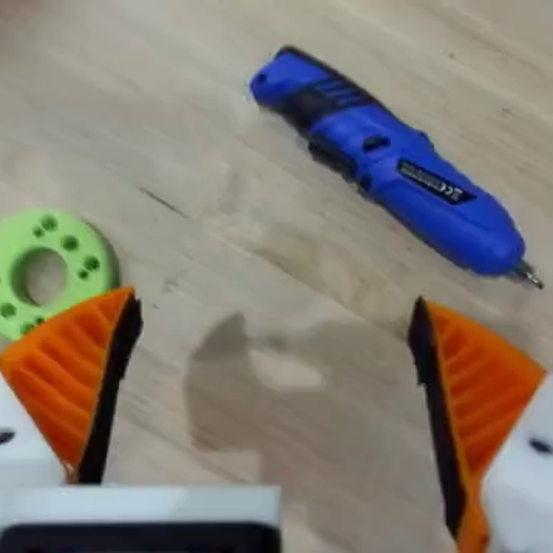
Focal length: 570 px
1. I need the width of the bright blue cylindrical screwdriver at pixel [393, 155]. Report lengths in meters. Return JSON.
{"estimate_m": 0.050}
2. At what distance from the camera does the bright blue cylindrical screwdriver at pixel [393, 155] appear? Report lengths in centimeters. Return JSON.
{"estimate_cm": 35.1}
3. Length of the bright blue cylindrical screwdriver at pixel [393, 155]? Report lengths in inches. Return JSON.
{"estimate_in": 9.0}
